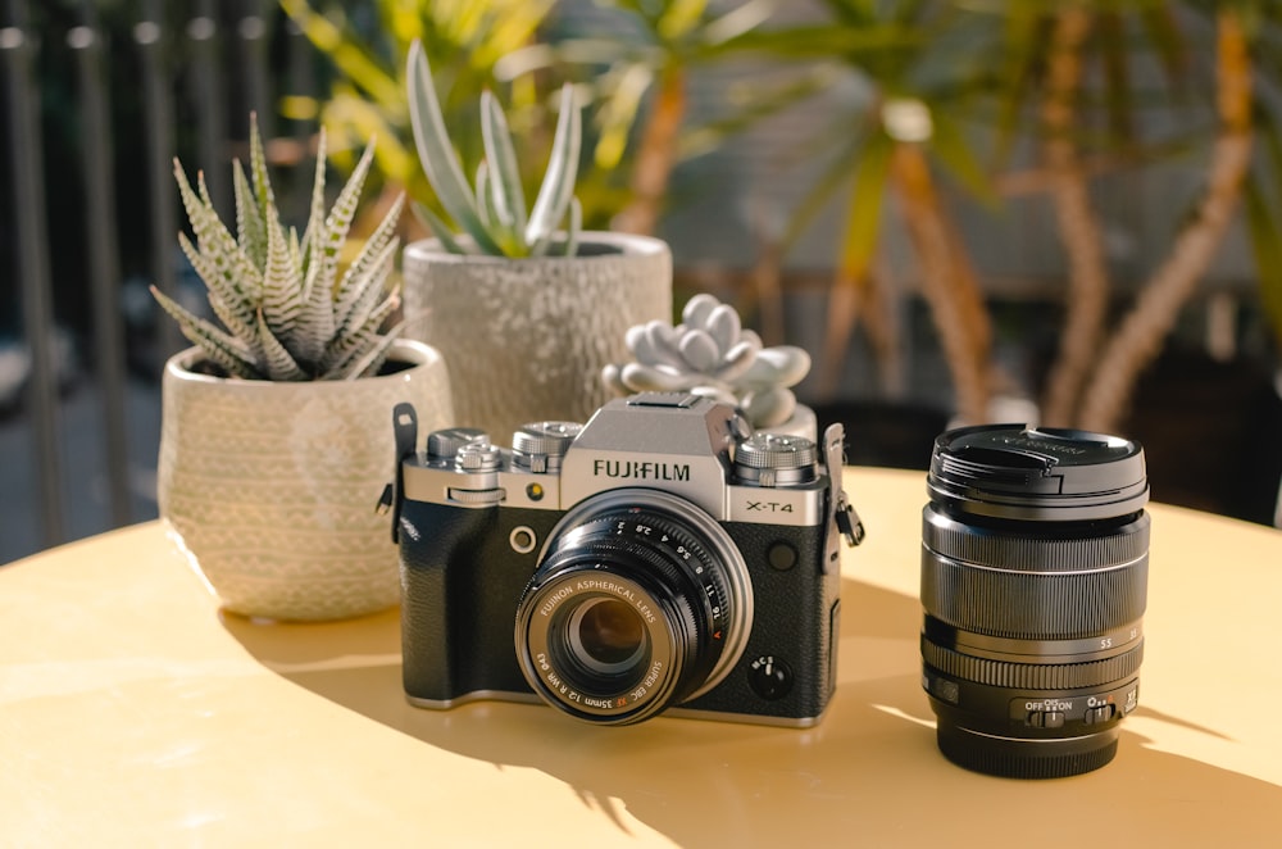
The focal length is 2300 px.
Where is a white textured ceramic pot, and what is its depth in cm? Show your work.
Pixel: (291, 482)
Edge pixels: (191, 559), (442, 367)
Apparent span = √((442 - 191)² + (559 - 367)²) = 316 px
Actual span ≈ 10.5 cm
Distance from the camera = focal length × actual span / apparent span = 2300 × 10.5 / 316 = 76.4 cm
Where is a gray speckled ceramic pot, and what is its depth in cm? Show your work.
Pixel: (535, 325)
Edge pixels: (409, 335), (671, 294)
Apparent span = √((671 - 409)² + (335 - 294)²) = 265 px
Actual span ≈ 9.7 cm
Distance from the camera = focal length × actual span / apparent span = 2300 × 9.7 / 265 = 84.2 cm
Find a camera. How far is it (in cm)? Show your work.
Pixel: (623, 566)
Edge pixels: (400, 554), (839, 573)
Apparent span = √((839 - 400)² + (573 - 554)²) = 439 px
Actual span ≈ 13.2 cm
Distance from the camera = focal length × actual span / apparent span = 2300 × 13.2 / 439 = 69.2 cm
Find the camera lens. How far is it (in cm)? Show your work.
Pixel: (1032, 596)
Edge pixels: (1027, 776), (1037, 430)
Apparent span = √((1037 - 1027)² + (776 - 430)²) = 346 px
Actual span ≈ 9.8 cm
Distance from the camera = focal length × actual span / apparent span = 2300 × 9.8 / 346 = 65.1 cm
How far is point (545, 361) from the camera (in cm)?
83.6
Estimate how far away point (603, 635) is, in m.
0.70
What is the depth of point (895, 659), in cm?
75.2
